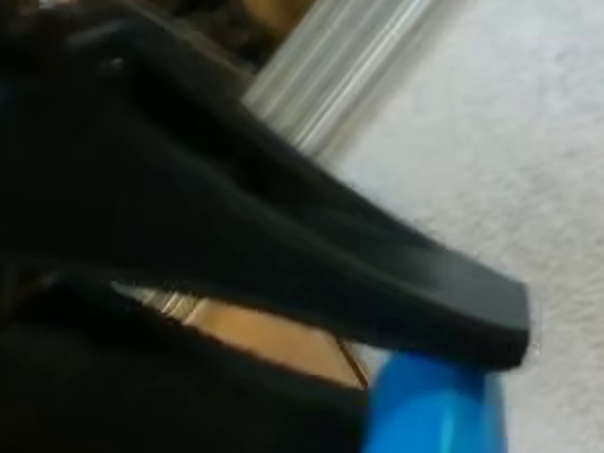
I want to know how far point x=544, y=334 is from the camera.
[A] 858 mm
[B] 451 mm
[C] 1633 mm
[B]
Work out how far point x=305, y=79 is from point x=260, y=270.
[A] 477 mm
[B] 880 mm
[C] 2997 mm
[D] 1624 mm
[A]
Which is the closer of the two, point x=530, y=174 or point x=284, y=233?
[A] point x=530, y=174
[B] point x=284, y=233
[B]
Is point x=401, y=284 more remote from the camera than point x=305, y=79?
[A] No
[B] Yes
[A]
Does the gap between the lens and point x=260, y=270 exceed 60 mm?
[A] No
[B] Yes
[B]
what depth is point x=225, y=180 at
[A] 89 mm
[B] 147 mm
[B]
